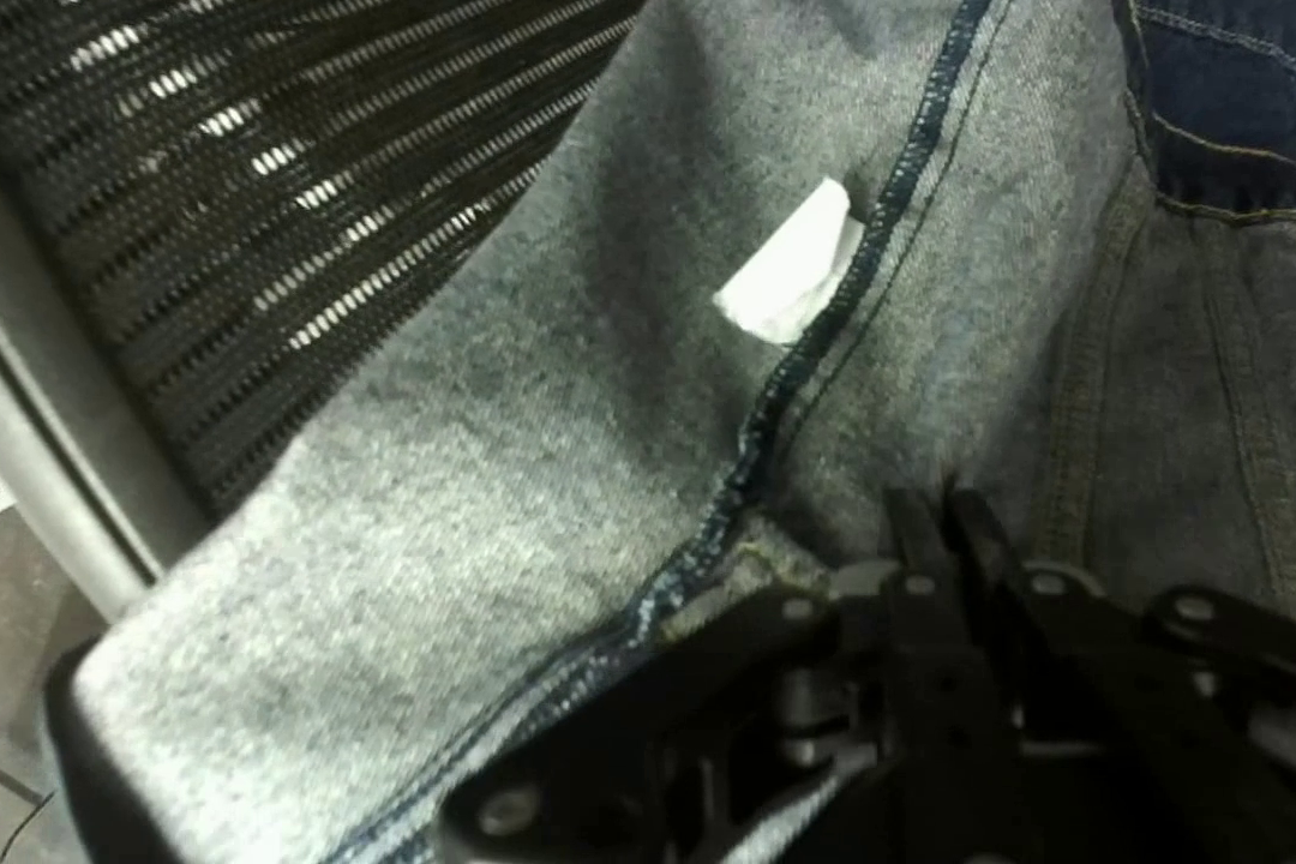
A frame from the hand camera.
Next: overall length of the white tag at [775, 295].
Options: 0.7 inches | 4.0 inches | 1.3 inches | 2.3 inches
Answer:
1.3 inches
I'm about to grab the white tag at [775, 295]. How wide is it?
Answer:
0.7 inches
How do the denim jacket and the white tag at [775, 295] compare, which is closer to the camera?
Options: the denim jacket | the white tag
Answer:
the white tag
